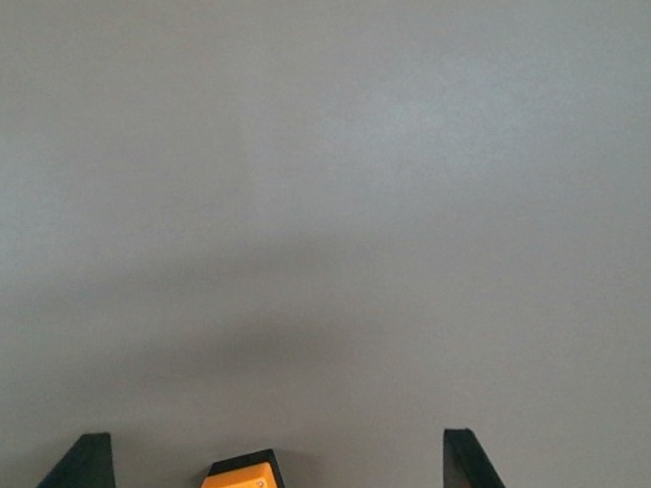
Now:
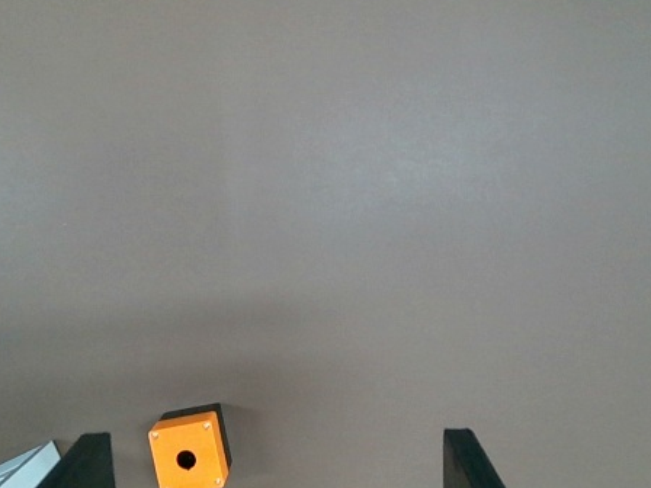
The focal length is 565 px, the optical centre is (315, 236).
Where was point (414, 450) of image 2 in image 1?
hidden
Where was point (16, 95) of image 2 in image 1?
[9, 129]
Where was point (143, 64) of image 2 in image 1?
[144, 79]
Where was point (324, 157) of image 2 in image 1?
[363, 164]
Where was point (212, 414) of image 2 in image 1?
[266, 467]
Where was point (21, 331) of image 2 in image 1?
[48, 388]
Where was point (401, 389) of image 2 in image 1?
[475, 419]
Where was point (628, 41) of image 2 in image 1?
out of view
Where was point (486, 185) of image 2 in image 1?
[556, 178]
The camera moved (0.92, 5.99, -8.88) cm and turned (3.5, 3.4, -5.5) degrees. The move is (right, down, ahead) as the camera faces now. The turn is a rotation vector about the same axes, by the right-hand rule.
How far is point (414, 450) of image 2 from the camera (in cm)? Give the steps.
In image 1: hidden, so can't triangulate
Estimated depth ≈ 68.5 cm
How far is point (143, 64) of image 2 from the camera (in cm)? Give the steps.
In image 1: (144, 79)
Lens distortion: small
With the camera's turn undone = (144, 79) rotated by (-3.5, -3.4, 5.5) degrees = (124, 96)
Parallax in y = 96 − 64 = 32 px
Pixels from centre = 96 − 236 = -140 px
Depth = (focal length × move down − pixels from centre × move ahead) ÷ parallax = (565 × 5.99 − (-140) × (-8.88)) ÷ 32 = (3384.35 − 1243.2) ÷ 32 = 2141.15 ÷ 32 = 66.9 cm
